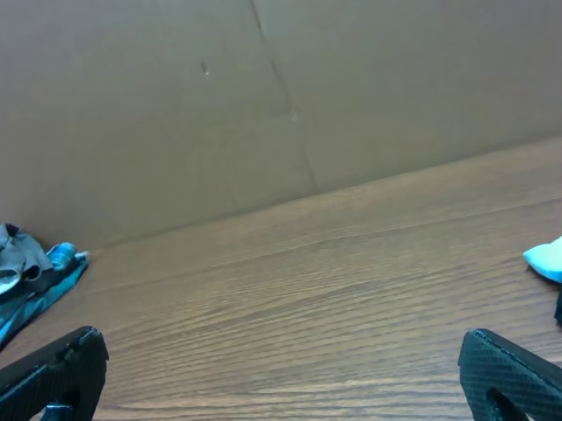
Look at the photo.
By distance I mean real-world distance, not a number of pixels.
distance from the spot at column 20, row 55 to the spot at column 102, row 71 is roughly 133mm
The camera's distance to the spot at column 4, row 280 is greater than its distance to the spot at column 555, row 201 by 120mm.
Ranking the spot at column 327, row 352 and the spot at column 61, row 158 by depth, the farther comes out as the spot at column 61, row 158.
